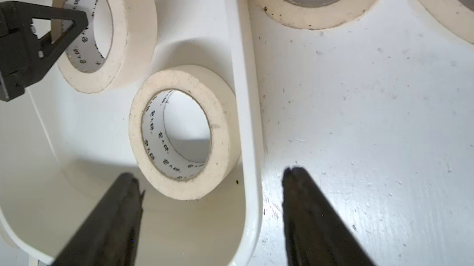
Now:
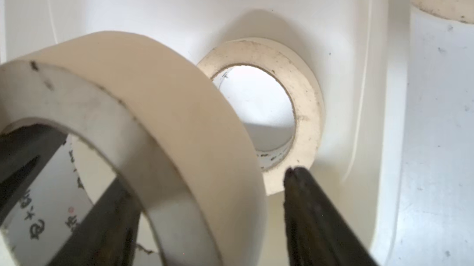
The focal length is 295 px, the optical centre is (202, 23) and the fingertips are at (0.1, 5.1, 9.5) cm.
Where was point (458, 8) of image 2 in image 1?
[306, 19]
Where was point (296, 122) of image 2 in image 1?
[211, 131]
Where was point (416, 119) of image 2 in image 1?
[311, 113]
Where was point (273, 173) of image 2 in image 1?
[199, 180]
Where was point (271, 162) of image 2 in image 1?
[197, 170]
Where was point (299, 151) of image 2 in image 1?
[216, 155]
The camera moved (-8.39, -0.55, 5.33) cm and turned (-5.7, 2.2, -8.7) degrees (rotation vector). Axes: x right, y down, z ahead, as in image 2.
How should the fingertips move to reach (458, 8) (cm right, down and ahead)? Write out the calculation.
Same point in image 1: (306, 19)
Lens distortion: small
Corrected for the turn = (306, 19) rotated by (5.7, -2.2, 8.7) degrees = (295, 5)
Parallax in x = 295 - 458 = -163 px
Pixels from centre = 295 - 202 = 93 px
Depth = (focal length * move right - pixels from centre * move ahead) / parallax = (295 * (-8.39) - 93 * 5.33) / (-163) = (-2475.05 - 495.69) / (-163) = -2970.74 / (-163) = 18.2 cm
Right of the camera = (x - centre x) * depth / focal length = (458 - 202) * 18.2 / 295 = 15.8 cm
Down from the camera = (y - centre y) * depth / focal length = (8 - 23) * 18.2 / 295 = -0.9 cm
From the fingertips = (right, down, depth) - fingertips = (15.8, -0.9, 18.2) - (0.1, 5.1, 9.5) = (15.7, -6.0, 8.7) cm
Between the fingers? no
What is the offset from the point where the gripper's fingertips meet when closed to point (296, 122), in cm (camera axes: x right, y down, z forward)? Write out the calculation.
Same point in image 1: (211, 131)
Lens distortion: small
Corrected for the turn = (211, 131) rotated by (5.7, -2.2, 8.7) degrees = (186, 98)
Parallax in x = 186 - 296 = -110 px
Pixels from centre = 186 - 202 = -16 px
Depth = (focal length * move right - pixels from centre * move ahead) / parallax = (295 * (-8.39) - (-16) * 5.33) / (-110) = (-2475.05 - (-85.28)) / (-110) = -2389.77 / (-110) = 21.7 cm
Right of the camera: about 6.9 cm
Down from the camera: about 6.8 cm
From the fingertips = (right, down, depth) - fingertips = (6.9, 6.8, 21.7) - (0.1, 5.1, 9.5) = (6.8, 1.7, 12.2) cm
Between the fingers? no
